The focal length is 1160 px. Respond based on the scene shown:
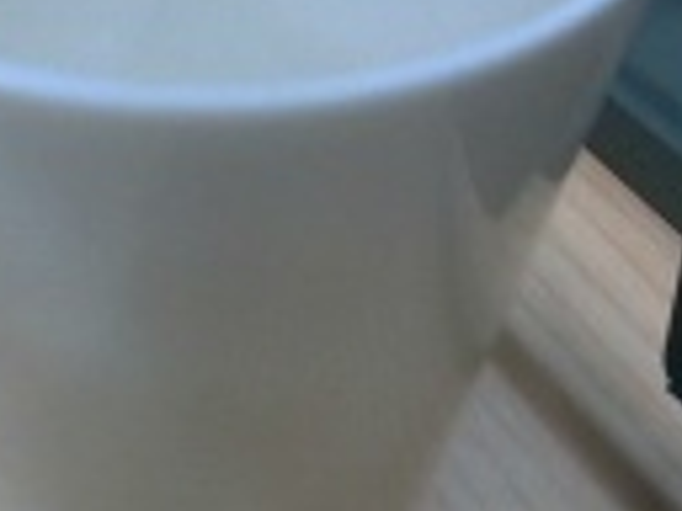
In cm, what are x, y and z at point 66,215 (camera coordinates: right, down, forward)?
(-1.8, -0.3, 7.5)

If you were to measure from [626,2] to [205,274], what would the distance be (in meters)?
0.033

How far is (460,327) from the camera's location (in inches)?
4.04

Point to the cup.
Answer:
(210,82)

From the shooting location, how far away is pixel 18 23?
0.417 ft

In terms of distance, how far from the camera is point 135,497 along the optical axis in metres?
0.110

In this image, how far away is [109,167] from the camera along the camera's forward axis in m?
0.070

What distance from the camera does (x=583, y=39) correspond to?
7.5 cm

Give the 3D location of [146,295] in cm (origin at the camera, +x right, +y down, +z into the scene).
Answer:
(-1.4, 0.3, 8.2)

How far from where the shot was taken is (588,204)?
7.93 inches

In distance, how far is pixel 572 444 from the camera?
17.3 centimetres

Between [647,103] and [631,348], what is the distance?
4.0 cm

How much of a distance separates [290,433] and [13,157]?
0.042m

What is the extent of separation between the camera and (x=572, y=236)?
0.197 m
